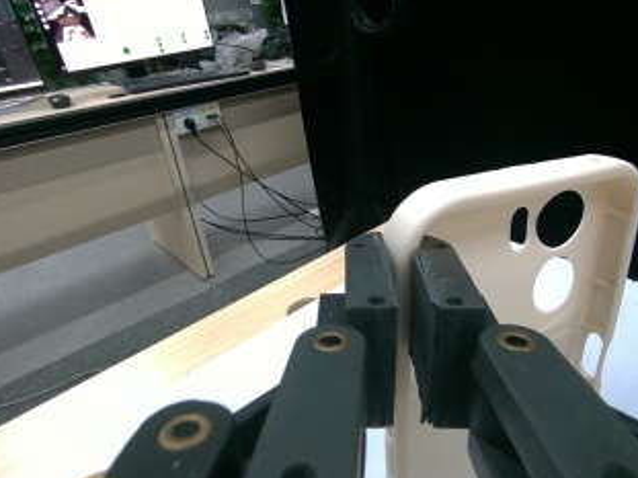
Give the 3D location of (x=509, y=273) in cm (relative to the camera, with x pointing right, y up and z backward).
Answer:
(5.3, -1.0, -11.8)

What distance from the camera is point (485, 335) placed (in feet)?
0.21

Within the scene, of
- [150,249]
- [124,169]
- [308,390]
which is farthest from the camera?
[150,249]

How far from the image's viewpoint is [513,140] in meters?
1.12

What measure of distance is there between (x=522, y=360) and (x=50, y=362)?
5.938 feet

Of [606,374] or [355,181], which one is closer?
[606,374]

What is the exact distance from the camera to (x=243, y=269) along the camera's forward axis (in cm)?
193.5

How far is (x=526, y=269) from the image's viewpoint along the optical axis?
0.398 feet

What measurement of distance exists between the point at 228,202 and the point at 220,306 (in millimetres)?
815

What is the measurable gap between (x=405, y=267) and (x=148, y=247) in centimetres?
232.7

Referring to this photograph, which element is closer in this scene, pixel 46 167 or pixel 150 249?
pixel 46 167

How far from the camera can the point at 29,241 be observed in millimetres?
1491

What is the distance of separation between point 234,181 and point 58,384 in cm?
91.5

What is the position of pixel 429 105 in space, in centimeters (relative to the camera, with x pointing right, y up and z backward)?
(32.7, 39.2, -128.3)

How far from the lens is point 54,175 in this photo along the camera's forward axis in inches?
57.59

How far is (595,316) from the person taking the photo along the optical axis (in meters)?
0.17

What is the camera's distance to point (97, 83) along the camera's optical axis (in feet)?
5.77

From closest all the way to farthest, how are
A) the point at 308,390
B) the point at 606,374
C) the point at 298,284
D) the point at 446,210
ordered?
the point at 308,390, the point at 446,210, the point at 606,374, the point at 298,284

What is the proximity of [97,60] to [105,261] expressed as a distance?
3.030 feet

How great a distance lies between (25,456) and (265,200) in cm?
208.5

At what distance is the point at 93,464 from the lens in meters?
0.35

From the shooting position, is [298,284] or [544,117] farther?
[544,117]

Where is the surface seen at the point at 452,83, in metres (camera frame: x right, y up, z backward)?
(0.367, 0.428, -1.191)
